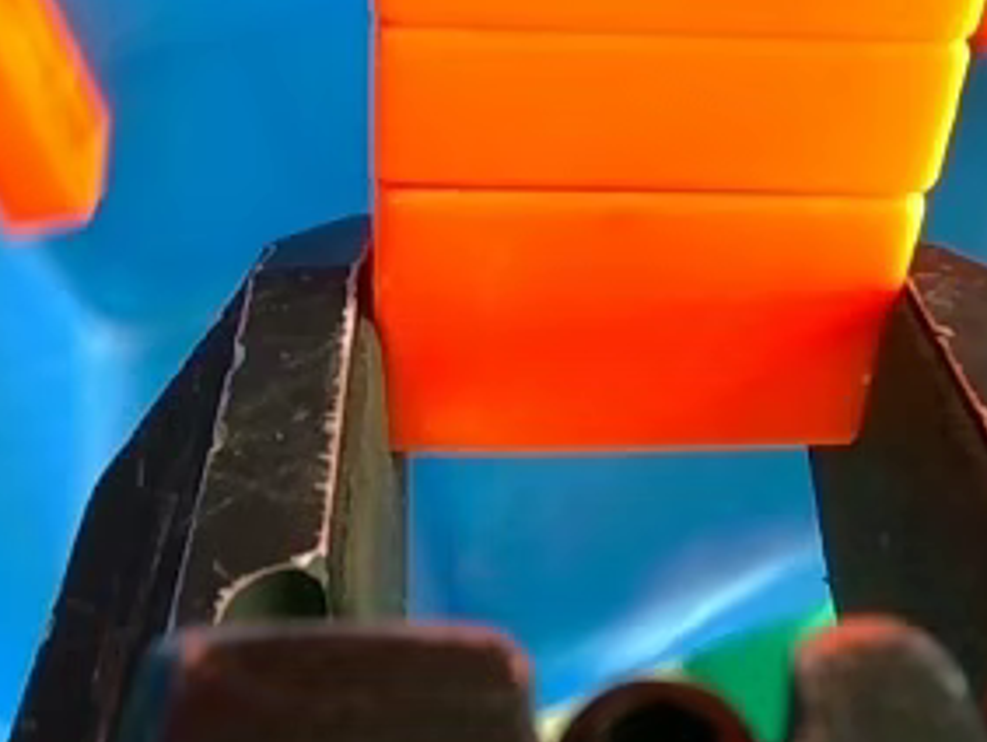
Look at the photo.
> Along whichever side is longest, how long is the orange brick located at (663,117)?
1.3in
